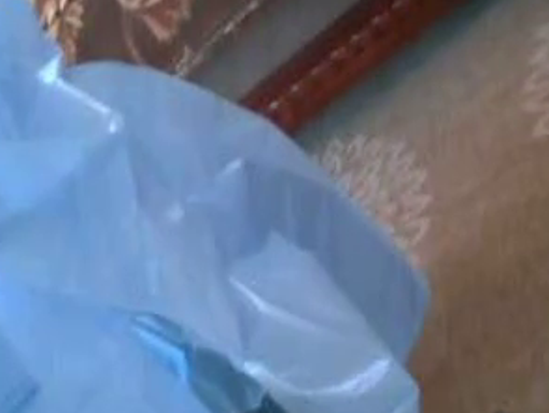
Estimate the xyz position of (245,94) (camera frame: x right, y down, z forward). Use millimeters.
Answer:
(-44, -137, 1012)

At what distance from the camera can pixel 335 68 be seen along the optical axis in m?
0.982

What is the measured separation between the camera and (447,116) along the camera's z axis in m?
0.939

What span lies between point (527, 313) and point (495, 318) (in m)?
0.037

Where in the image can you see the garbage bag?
[112, 316]

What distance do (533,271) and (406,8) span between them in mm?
407

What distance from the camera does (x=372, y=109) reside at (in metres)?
1.071

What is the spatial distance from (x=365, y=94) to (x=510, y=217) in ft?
1.381

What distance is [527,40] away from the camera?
0.919m

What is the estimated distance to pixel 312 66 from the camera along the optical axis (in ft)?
3.230

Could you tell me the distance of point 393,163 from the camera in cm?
95.9

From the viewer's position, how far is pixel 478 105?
2.975 ft

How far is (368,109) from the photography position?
1079mm

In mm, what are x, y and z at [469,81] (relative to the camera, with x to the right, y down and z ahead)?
(314, -150, 950)
